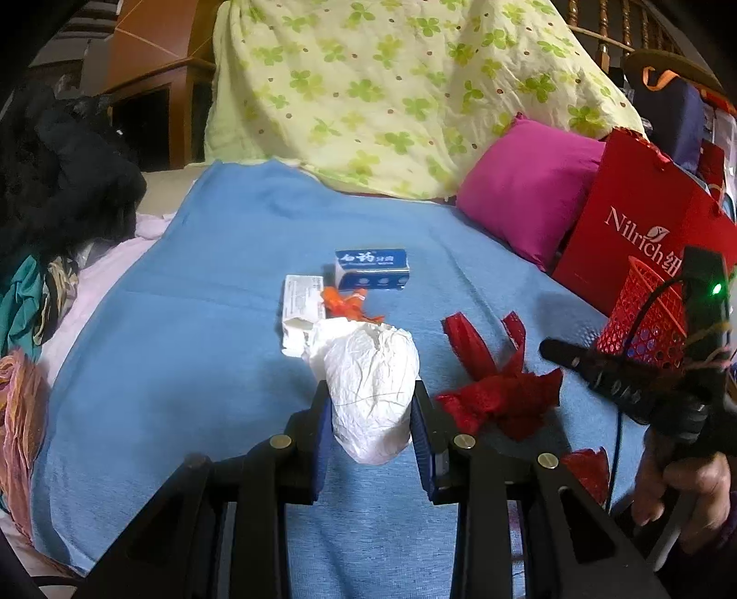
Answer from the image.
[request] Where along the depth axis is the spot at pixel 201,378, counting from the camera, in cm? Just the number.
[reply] 21.6
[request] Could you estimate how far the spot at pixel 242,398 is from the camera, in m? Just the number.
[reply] 0.210
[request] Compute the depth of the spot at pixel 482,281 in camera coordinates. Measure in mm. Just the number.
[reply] 392
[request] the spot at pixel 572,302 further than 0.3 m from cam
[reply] Yes
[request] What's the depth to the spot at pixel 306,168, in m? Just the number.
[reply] 0.661
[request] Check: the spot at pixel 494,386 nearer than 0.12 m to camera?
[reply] No
